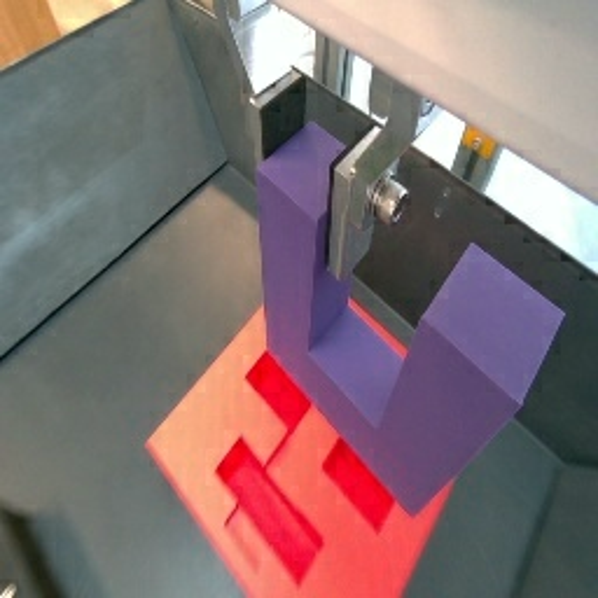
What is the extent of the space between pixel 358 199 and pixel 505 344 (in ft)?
0.18

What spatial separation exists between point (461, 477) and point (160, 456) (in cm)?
30.5

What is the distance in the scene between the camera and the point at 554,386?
0.36 m

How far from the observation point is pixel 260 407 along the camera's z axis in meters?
0.36

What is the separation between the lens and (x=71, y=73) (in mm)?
472

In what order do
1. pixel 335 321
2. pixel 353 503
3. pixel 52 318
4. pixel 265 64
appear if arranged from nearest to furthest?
pixel 265 64, pixel 335 321, pixel 353 503, pixel 52 318

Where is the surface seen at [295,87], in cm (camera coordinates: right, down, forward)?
(0.1, -6.0, 13.7)

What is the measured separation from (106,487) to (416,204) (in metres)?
0.40

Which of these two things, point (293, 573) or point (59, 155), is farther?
point (59, 155)

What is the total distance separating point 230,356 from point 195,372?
7.4 centimetres

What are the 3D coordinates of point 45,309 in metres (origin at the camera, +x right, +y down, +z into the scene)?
(-0.312, 0.010, 0.456)

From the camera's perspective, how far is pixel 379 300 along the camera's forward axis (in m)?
0.47

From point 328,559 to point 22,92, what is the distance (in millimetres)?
526

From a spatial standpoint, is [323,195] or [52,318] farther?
[52,318]

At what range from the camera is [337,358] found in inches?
7.10

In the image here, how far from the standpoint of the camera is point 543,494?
373mm

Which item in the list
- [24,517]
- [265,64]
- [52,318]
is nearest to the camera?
[265,64]

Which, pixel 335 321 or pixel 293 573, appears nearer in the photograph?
pixel 335 321

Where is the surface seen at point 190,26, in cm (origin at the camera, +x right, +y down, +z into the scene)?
(-14.8, -29.7, 52.6)

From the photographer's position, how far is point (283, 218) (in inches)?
5.55

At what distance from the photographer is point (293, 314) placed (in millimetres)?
172

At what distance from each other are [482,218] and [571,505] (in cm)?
22.7

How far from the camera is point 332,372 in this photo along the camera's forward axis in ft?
0.58
